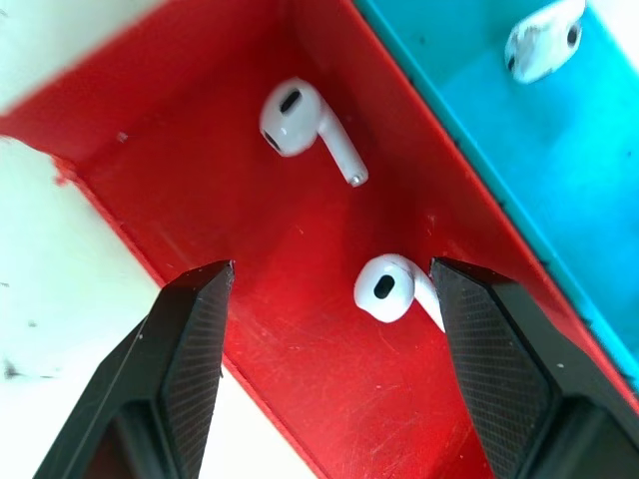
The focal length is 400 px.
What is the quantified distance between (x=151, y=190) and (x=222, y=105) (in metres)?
0.04

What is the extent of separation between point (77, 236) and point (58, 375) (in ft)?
0.14

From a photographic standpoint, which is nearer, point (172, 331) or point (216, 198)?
point (172, 331)

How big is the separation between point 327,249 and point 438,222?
0.04 m

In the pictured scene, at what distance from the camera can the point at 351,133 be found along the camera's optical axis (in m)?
0.13

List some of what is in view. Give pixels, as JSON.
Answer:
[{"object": "red tray", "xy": [200, 130]}]

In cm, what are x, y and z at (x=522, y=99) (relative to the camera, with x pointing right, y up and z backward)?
(7.6, 5.1, -14.2)

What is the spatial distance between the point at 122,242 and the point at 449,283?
0.09 metres

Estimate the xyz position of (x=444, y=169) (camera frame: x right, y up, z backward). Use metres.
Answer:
(0.036, 0.019, -0.106)

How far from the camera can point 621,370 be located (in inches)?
3.88

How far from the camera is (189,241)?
12.4 centimetres

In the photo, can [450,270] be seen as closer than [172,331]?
No

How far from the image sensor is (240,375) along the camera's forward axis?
5.02 inches

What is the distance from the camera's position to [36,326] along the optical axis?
0.385ft

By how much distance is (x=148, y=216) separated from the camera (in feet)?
0.40

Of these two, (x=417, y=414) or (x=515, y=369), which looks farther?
(x=417, y=414)

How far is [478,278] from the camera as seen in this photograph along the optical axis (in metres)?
0.08

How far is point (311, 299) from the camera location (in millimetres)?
131
